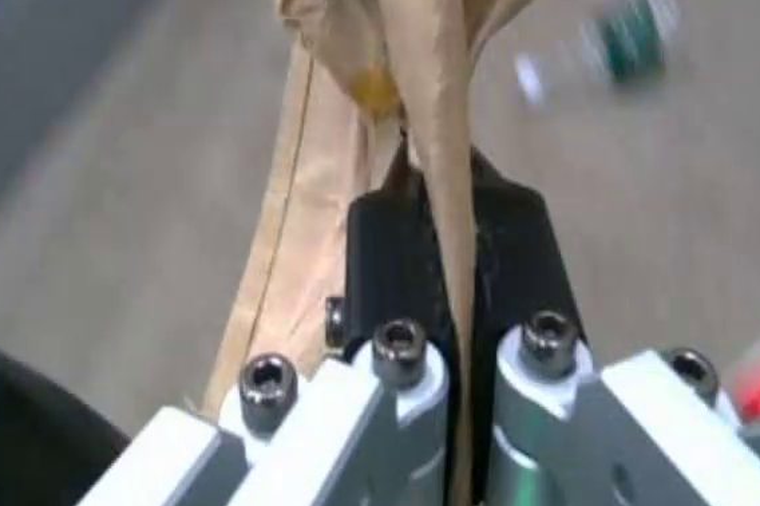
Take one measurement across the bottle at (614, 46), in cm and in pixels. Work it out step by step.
Physical span ≈ 19.4 cm
Opposite edges: (520, 87), (677, 20)
Span in the image = sqrt((677 - 520)^2 + (87 - 20)^2) = 171 px
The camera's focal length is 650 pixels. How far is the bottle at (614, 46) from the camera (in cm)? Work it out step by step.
Distance from the camera = focal length * physical span / span in the image = 650 * 19.4 / 171 = 73.7 cm
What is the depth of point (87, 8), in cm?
106.6
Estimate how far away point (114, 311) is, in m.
0.741
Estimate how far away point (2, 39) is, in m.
0.941
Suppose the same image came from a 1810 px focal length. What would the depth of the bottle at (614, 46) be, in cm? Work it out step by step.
Distance from the camera = focal length * physical span / span in the image = 1810 * 19.4 / 171 = 205.3 cm
